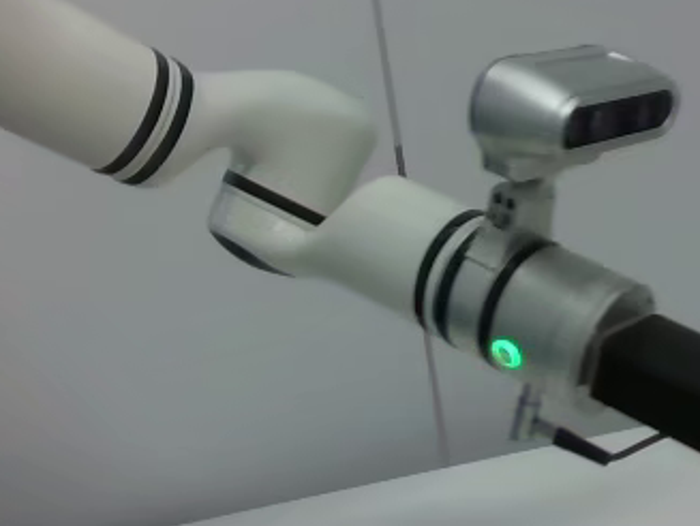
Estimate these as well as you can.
Operator: Camera distance of point (230, 204)?
Robot: 61.6 centimetres.
Operator: Which one is farther, camera-wise: point (596, 522) or point (9, 116)?
Robot: Point (596, 522).
Operator: Guess how far point (84, 279) is from the lens.
Robot: 83.1 centimetres.
Operator: how far away is point (600, 356) from the camera in this shot
Robot: 52.3 centimetres.
Operator: How far back is point (198, 50) relative to point (564, 302), as seen by the camera?
Robot: 29.9 centimetres.
Operator: Determine the distance from point (198, 50) to point (600, 356).
Robot: 40.0 centimetres.
